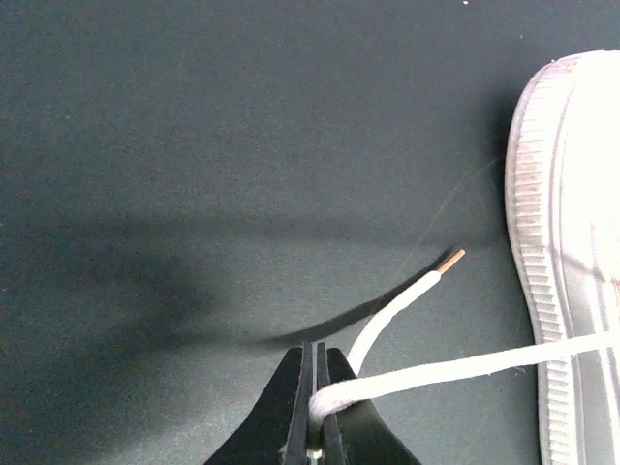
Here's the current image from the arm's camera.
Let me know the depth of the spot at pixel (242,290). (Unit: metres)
0.129 m
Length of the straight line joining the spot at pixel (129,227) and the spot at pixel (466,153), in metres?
0.155 m
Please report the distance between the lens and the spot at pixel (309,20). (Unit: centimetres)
14.8 cm
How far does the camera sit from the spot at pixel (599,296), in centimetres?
16.8 cm
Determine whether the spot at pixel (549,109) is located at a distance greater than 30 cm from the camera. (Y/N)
N
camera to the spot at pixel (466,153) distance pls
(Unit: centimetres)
18.8 cm
